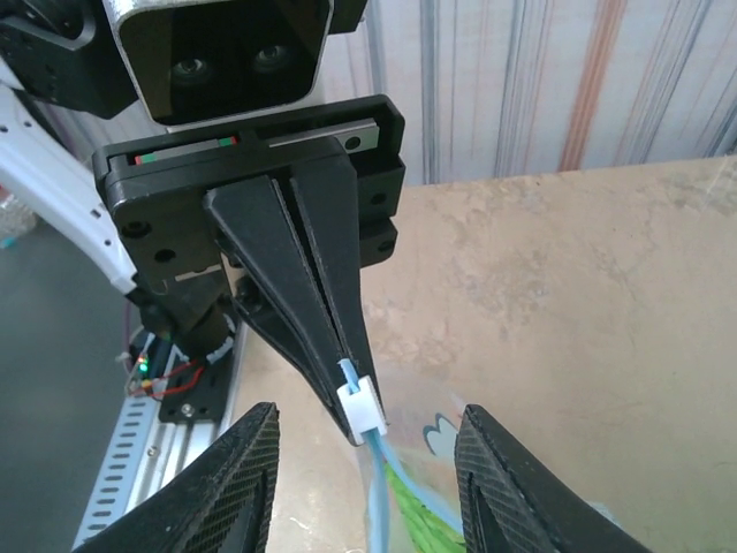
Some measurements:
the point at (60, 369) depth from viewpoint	0.54 m
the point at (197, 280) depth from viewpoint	0.44 m
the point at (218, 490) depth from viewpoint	0.06 m
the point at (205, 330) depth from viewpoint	0.48 m
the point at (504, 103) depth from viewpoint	0.66 m
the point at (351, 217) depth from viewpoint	0.14 m
